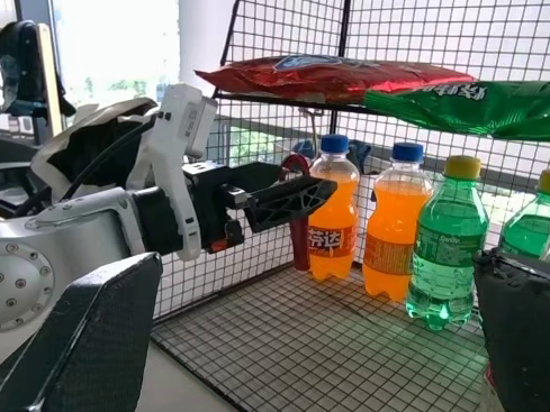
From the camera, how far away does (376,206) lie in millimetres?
452

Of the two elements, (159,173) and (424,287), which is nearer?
(159,173)

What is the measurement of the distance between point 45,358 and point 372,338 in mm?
359

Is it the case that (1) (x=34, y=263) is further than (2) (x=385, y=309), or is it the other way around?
(2) (x=385, y=309)

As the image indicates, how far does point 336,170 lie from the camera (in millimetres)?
468

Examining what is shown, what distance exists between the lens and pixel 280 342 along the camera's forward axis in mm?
377

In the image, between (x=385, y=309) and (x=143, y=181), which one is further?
(x=385, y=309)

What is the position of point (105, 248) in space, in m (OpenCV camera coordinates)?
(-0.106, 0.027, 0.274)

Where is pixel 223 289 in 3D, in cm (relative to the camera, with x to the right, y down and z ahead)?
(-5.4, 8.7, 45.7)

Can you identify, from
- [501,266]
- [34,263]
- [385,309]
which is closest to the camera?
[501,266]

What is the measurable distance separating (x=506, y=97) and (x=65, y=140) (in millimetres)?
1285

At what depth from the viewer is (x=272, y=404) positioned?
307 mm

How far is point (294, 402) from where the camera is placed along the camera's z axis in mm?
309

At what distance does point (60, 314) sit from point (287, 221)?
254 mm

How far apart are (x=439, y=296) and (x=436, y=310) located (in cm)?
1.4

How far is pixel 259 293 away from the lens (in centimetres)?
45.8

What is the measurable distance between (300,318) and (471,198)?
185mm

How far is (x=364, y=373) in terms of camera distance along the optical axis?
0.342 m

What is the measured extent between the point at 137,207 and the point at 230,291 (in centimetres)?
19.5

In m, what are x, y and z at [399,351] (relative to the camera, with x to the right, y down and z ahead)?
(0.105, 0.123, 0.368)

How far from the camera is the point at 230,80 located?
0.342 m

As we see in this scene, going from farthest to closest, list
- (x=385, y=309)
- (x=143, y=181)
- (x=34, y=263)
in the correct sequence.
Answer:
1. (x=385, y=309)
2. (x=143, y=181)
3. (x=34, y=263)

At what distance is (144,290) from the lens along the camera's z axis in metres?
0.091
